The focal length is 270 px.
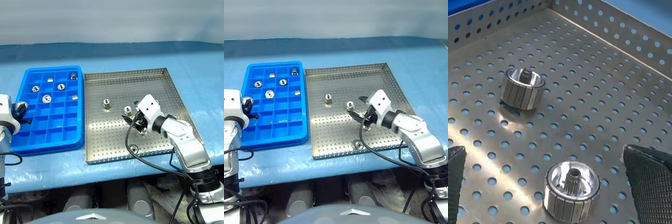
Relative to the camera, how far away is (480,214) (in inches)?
7.24

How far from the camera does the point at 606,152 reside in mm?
266

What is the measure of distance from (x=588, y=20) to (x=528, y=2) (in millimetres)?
91

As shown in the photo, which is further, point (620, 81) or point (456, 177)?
point (620, 81)

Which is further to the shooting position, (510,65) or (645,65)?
(645,65)

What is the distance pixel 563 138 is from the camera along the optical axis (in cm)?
26.2

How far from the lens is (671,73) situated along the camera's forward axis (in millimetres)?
384

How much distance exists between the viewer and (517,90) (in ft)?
0.815

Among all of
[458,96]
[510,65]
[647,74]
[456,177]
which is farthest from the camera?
[647,74]

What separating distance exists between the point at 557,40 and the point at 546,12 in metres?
0.066

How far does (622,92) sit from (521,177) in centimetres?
17.8

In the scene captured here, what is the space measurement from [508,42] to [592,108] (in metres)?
0.133

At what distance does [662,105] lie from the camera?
34.3cm

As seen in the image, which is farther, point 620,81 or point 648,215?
point 620,81

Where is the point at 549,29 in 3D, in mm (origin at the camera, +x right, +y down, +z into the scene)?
(-16, -114, 386)

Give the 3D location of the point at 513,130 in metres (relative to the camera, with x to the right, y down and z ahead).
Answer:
(-0.043, 0.017, 0.249)

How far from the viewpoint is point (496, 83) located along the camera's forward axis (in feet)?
0.930

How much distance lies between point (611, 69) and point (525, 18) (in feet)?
0.445

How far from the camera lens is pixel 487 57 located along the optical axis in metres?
0.306

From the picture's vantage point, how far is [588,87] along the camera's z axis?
32.7cm

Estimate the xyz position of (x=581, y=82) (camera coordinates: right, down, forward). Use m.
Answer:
(0.024, -0.034, 0.329)

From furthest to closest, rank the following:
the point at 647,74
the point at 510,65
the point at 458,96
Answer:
the point at 647,74
the point at 510,65
the point at 458,96

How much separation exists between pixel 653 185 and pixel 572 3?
1.188 ft
